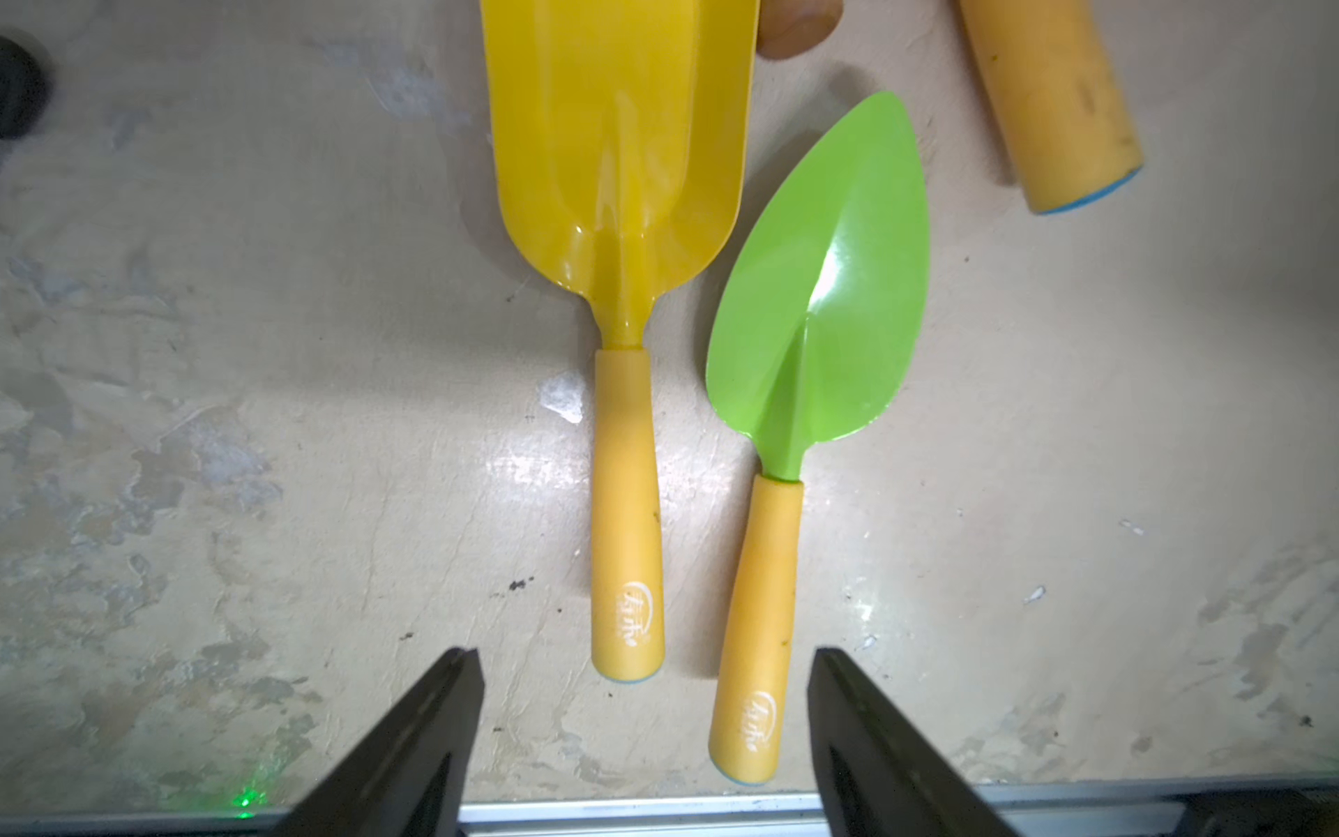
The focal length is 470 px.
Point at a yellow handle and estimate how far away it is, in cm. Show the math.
Location: (760, 626)
Edges: (740, 781), (774, 481)
Apparent size = √((774 - 740)² + (781 - 481)²) = 302 px
Actual size ≈ 9.9 cm
Depth = focal length · actual size / apparent size = 470 · 9.9 / 302 = 15.4 cm
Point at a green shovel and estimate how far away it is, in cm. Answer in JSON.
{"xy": [816, 326], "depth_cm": 14.7}
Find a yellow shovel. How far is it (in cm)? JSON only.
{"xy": [616, 79], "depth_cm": 11.4}
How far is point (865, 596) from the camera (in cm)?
19.7
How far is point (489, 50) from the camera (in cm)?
10.5
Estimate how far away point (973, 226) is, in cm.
15.8
